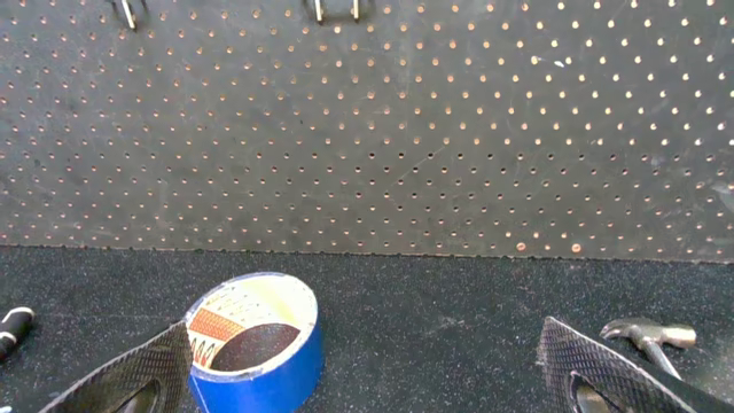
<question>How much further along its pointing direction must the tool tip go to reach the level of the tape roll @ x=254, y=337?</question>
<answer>0.134m</answer>
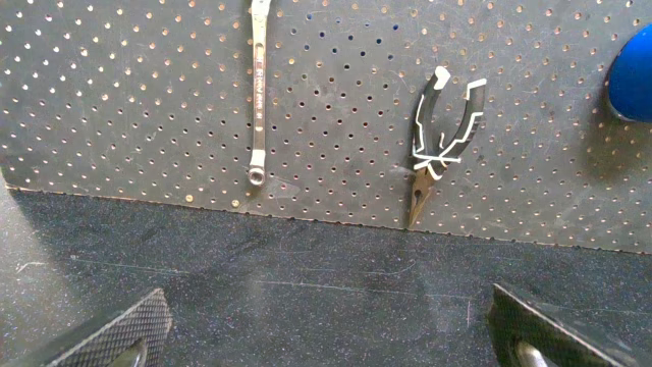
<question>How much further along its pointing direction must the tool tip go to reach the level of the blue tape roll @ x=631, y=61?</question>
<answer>0.255m</answer>
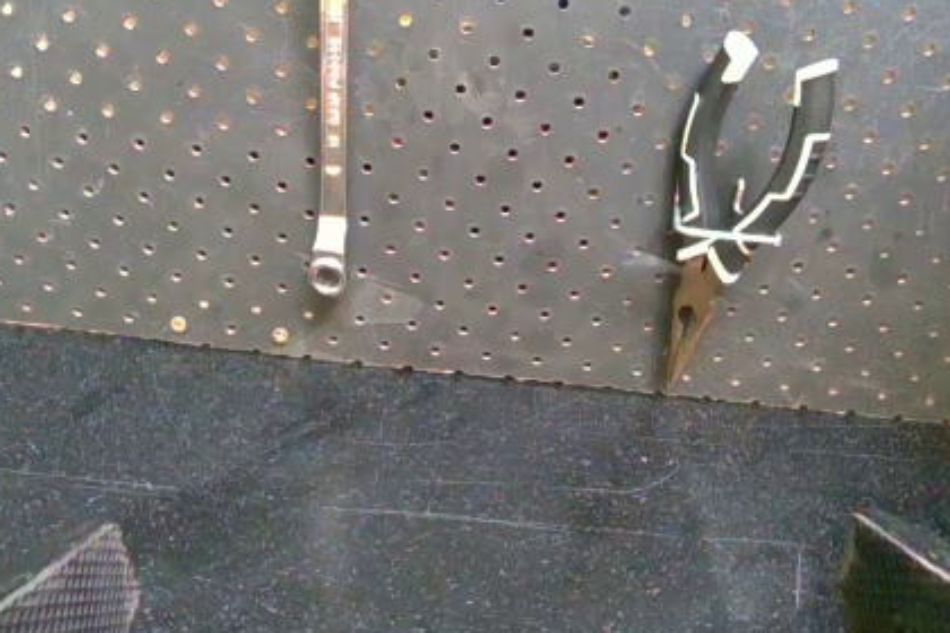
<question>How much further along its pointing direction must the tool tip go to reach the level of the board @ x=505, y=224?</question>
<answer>0.255m</answer>
